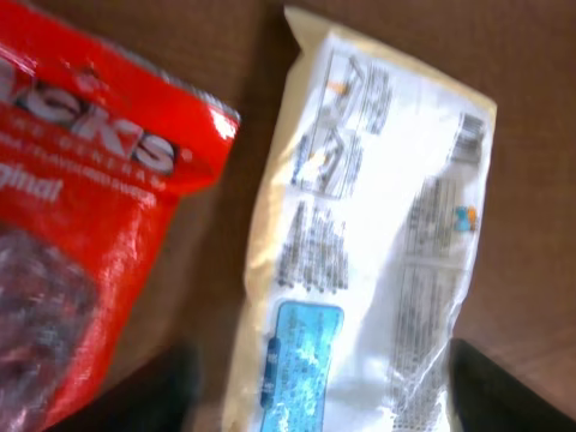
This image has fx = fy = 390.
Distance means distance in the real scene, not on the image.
Prompt: What is the Euclidean distance between pixel column 287, row 228 and pixel column 427, row 227? Round it.
Response: 7cm

Prompt: How far from the camera would you say pixel column 287, row 228 is? Round it.
Response: 17cm

Prompt: please estimate depth for pixel column 21, row 184
Round it.
Response: 13cm

Prompt: camera to pixel column 453, row 143 distance pls
Round it.
Response: 19cm

Prompt: Now find how far pixel column 112, row 369 is from pixel column 387, row 70. Round it.
Response: 18cm

Prompt: Pixel column 453, row 143 to pixel column 156, row 325, how far? Round it.
Response: 16cm

Prompt: For this image, determine the depth of pixel column 387, row 70. Round it.
Response: 18cm

